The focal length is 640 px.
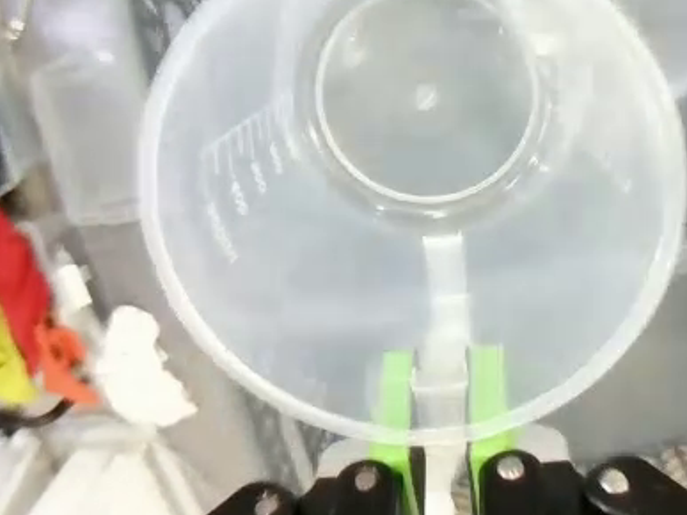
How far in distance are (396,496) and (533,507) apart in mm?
23

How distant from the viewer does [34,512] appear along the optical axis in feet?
4.79

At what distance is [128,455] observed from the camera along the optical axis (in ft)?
5.44

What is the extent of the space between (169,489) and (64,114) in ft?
3.41

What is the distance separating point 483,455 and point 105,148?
140.0cm

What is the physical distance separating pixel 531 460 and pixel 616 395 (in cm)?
36.2

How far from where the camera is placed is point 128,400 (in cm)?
160.2

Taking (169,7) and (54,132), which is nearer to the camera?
(169,7)

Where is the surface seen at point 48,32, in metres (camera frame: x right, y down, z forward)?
(-0.671, -0.492, 1.288)

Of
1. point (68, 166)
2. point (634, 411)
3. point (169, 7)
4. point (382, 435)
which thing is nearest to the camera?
point (382, 435)

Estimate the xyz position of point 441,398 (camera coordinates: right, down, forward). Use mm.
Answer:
(19, 28, 123)

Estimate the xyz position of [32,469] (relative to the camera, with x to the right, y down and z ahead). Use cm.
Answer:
(-89.4, 61.4, 163.9)

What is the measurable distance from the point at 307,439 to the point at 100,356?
1.26m

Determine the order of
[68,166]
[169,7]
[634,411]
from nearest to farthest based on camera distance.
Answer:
[169,7] → [634,411] → [68,166]

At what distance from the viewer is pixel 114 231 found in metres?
1.44

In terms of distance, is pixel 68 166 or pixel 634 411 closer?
pixel 634 411

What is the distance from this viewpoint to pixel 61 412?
1552 millimetres

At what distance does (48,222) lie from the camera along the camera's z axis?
141.5 cm

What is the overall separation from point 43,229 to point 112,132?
29.0 centimetres

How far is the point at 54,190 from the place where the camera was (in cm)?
142.8

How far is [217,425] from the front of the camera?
162.1cm

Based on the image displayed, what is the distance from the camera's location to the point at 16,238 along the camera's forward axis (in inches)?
52.33
